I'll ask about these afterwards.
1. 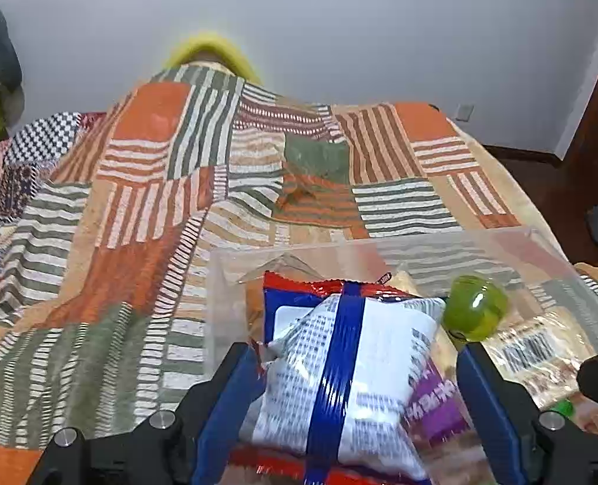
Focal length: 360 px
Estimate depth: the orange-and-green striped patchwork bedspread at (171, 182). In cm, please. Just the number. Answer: 48.7
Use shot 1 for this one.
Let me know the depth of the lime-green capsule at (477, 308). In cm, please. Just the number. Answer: 22.3
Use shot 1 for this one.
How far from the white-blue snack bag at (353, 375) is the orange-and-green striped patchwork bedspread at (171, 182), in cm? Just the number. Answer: 44.4
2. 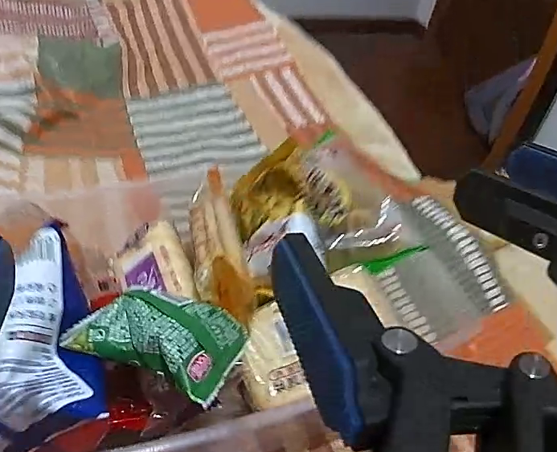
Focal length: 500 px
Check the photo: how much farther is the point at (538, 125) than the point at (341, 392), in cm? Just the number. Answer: 119.1
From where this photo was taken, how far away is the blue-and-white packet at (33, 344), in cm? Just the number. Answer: 16.4
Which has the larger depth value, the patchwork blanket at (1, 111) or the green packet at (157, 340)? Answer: patchwork blanket
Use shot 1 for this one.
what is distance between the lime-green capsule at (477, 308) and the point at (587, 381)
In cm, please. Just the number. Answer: 12.7
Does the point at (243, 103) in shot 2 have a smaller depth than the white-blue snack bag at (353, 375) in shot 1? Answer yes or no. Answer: No.
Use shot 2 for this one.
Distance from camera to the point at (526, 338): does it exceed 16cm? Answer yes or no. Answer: Yes.
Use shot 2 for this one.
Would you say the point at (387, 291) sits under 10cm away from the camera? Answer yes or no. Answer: No.
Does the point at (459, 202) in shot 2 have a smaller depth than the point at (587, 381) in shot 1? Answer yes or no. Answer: No.
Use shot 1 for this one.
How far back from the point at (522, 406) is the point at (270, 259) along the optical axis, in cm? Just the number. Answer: 15.6
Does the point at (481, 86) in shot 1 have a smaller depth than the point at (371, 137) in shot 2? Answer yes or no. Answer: No.
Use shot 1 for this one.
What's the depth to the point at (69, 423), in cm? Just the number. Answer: 17.8
